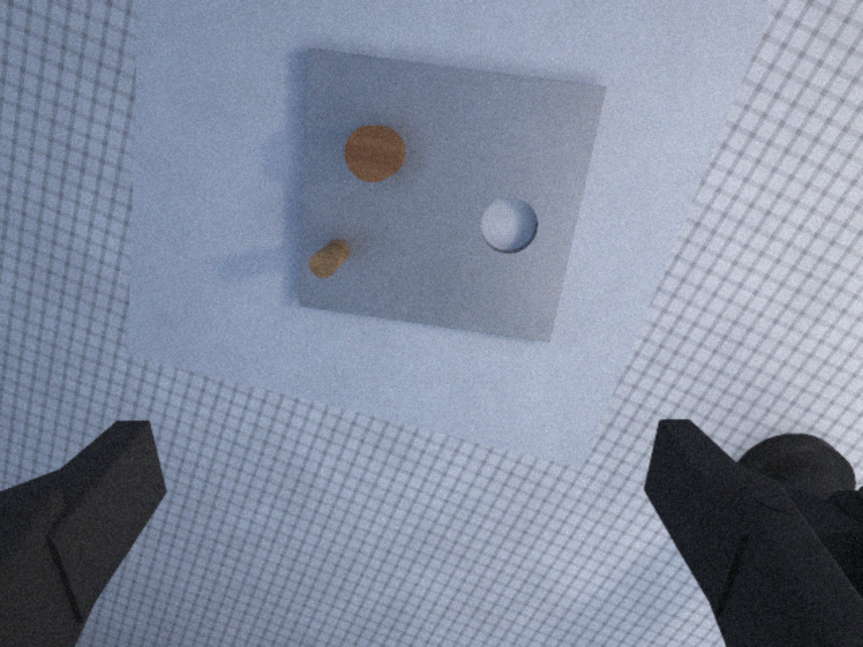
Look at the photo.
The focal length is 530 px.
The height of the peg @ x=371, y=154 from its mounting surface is 3.6 cm.
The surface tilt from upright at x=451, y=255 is 90 degrees.
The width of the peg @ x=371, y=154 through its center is 3.5 cm.
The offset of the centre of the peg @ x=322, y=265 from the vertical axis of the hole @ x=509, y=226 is 13.0 cm.
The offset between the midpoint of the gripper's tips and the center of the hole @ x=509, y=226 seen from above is 4.0 cm.
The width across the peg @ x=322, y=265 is 1.8 cm.
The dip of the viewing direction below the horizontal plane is 69 degrees.
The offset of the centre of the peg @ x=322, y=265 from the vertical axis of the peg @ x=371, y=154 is 8.0 cm.
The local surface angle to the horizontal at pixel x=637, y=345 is 3 degrees.
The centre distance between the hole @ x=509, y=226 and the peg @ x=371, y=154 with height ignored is 10.7 cm.
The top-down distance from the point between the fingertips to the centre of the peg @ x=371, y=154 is 6.9 cm.
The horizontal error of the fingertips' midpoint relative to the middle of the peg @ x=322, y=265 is 9.5 cm.
